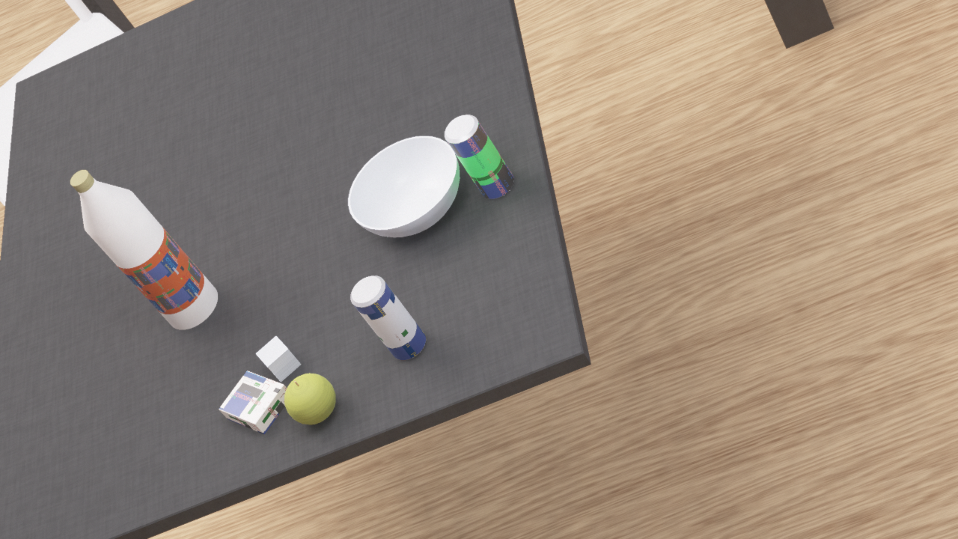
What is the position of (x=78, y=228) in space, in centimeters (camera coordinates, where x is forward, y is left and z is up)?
(314.2, 66.9, 6.8)

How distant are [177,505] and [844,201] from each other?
1.506 meters

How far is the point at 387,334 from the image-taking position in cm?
257.1

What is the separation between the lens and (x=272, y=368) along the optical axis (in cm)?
268.0

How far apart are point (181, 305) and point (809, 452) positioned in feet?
3.678

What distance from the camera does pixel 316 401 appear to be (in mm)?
2572

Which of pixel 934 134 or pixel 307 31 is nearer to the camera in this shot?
pixel 307 31

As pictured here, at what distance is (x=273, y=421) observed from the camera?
2.655 m

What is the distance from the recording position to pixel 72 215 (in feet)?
10.407

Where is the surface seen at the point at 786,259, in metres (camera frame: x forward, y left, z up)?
(3.515, -0.575, 0.019)

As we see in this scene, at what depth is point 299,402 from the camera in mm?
2572

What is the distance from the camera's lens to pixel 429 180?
2.824m

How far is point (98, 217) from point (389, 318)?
0.469 meters

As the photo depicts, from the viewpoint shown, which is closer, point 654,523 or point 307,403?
point 307,403

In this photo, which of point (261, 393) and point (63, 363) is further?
point (63, 363)

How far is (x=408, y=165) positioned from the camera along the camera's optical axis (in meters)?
2.836

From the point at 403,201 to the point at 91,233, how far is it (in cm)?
46.3
